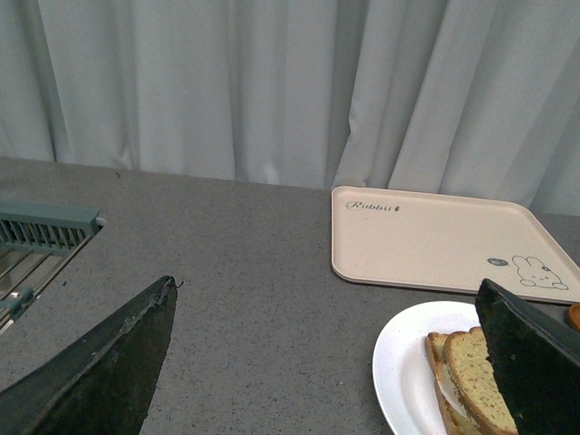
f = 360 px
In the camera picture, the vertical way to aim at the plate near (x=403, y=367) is down.
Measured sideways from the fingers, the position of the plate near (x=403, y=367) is 0.110 m to the right.
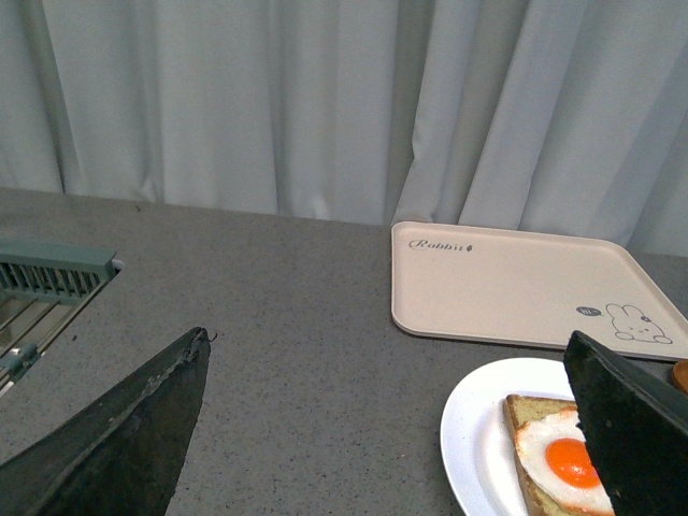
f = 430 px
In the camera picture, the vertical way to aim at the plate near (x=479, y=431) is down.
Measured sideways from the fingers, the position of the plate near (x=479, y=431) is 0.113 m to the right.
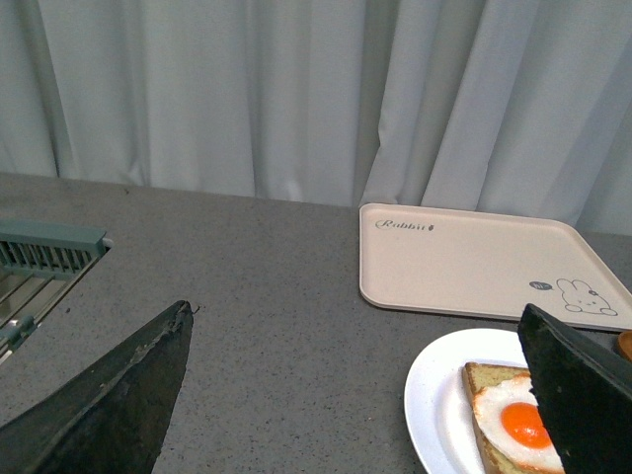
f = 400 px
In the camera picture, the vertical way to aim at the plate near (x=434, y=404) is down.
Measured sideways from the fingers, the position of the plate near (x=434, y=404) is 0.103 m to the right.
